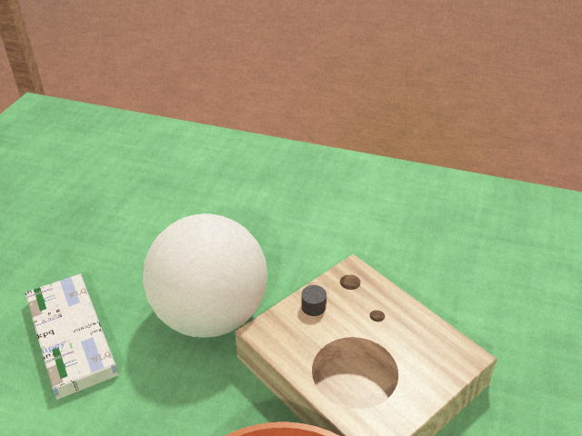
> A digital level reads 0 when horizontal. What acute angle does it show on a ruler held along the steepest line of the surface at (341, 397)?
Around 0°.
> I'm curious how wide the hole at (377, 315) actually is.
Around 8 mm.
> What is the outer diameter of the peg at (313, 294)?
Around 13 mm.
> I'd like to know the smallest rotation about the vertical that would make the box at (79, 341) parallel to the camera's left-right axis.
Around 63°.
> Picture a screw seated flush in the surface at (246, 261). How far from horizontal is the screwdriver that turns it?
Around 39°.
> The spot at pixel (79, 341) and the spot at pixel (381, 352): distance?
Around 161 mm.
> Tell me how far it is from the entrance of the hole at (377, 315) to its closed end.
Around 8 mm.
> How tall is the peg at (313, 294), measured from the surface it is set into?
Around 10 mm.
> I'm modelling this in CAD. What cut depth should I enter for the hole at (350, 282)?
Around 10 mm.
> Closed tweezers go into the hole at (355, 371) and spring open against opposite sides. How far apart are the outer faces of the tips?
Around 42 mm.
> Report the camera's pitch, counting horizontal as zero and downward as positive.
Around 41°.
